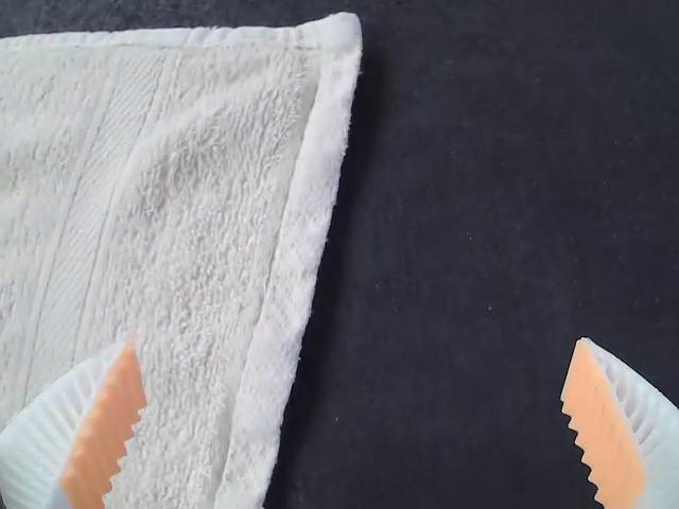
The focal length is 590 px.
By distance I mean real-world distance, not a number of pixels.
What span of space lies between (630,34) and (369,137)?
0.363 ft

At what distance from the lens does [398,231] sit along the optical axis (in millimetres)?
167

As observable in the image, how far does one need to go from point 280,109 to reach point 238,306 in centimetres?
6.2

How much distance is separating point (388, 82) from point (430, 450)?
113 millimetres

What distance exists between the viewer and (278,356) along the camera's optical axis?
156mm

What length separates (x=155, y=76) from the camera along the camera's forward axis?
186mm

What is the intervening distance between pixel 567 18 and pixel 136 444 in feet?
0.667

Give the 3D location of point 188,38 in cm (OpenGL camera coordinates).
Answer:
(-5.8, 8.3, -19.1)

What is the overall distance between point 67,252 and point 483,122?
141 millimetres

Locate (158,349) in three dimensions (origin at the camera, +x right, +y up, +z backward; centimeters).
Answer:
(-5.5, -2.4, -16.1)

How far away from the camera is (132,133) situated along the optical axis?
18.1cm

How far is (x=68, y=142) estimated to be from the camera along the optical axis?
18.5 centimetres

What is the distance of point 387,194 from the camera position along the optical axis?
0.170 m

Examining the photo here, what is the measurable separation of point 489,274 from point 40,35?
0.684 ft

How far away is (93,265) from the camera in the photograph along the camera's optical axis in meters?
0.171

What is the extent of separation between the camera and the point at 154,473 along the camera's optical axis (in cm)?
15.2

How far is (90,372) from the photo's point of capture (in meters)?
0.109

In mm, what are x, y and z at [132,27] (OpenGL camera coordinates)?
(-85, 95, -198)
